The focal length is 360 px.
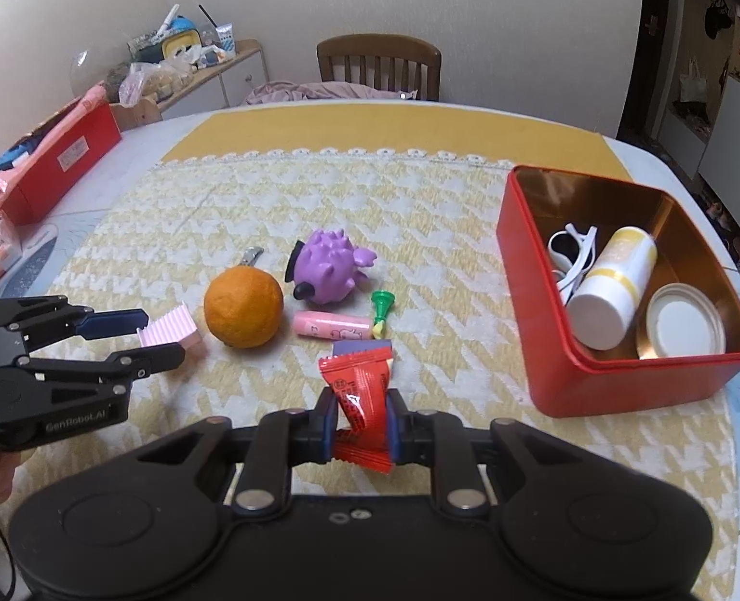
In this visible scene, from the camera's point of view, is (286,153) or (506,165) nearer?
(506,165)

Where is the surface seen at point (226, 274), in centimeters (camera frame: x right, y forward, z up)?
(-9.2, 21.8, 1.7)

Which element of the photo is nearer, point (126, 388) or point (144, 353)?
point (126, 388)

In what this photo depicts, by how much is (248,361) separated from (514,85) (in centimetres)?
121.8

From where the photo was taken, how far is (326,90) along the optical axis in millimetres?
939

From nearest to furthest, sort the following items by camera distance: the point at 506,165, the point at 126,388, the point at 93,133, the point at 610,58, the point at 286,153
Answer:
the point at 126,388 < the point at 506,165 < the point at 286,153 < the point at 93,133 < the point at 610,58

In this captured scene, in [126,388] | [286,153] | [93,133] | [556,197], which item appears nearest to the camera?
[126,388]

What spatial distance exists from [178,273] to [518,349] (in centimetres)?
29.1

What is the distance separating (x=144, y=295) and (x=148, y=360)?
132 millimetres

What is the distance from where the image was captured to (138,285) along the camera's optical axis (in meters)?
0.291

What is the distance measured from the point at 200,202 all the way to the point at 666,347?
0.460 metres

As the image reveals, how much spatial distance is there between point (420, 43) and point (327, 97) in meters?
0.320

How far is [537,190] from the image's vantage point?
0.273m

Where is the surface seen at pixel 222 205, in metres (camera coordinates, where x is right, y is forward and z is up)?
(-0.160, 0.359, 0.105)

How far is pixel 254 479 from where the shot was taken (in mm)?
60

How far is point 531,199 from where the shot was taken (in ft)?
0.924

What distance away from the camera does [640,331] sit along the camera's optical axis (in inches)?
7.70

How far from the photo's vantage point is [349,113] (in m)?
0.486

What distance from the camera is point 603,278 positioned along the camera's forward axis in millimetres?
196

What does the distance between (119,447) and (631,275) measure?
370mm

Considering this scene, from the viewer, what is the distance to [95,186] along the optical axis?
0.467m

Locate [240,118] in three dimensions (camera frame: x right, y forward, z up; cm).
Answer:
(-21.6, 52.4, 30.9)

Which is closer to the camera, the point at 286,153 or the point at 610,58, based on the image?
the point at 286,153
